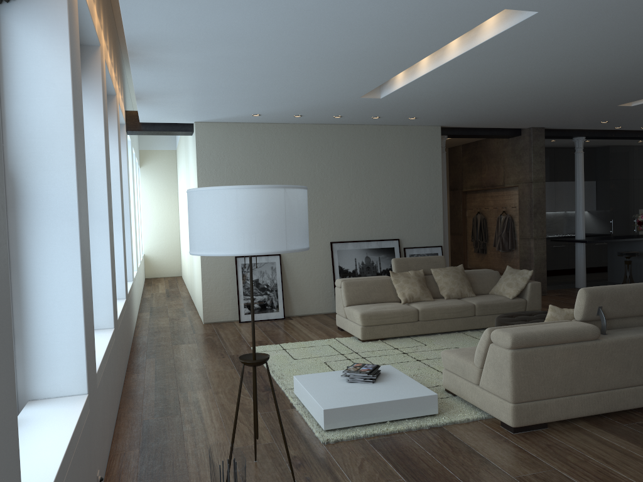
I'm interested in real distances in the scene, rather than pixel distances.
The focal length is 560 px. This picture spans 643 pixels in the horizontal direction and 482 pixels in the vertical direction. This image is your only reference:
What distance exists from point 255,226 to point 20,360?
134 cm

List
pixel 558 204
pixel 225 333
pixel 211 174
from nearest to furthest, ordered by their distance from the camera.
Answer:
pixel 225 333
pixel 211 174
pixel 558 204

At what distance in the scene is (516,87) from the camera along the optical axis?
259 inches

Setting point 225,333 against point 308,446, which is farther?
point 225,333

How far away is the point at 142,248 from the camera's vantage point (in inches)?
540

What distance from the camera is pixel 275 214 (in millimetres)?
2969

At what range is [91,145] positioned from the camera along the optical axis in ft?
14.9

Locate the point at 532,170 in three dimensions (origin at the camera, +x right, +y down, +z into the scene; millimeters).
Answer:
(3725, -1249, 9847)

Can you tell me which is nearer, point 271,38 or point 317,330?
point 271,38

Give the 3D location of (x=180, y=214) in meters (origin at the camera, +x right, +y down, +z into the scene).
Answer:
(-3.67, -0.68, 14.51)

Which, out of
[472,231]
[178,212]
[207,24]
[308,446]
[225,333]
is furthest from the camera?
[178,212]

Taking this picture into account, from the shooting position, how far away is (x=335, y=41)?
461 cm

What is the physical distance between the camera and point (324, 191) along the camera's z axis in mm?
8770

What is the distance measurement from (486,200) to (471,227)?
0.83 meters

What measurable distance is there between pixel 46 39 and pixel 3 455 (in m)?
2.16

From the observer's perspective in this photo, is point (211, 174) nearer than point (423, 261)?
No

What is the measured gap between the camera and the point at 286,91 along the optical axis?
6.39 meters

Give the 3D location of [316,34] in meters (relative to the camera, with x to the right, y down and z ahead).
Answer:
(-0.04, -1.64, 4.42)

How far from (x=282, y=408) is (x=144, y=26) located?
314 centimetres

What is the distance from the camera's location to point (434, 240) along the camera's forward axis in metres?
9.35

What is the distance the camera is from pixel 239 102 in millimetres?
6931

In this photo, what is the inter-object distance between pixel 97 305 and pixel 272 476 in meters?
2.17

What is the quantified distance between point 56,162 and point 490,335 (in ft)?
10.0
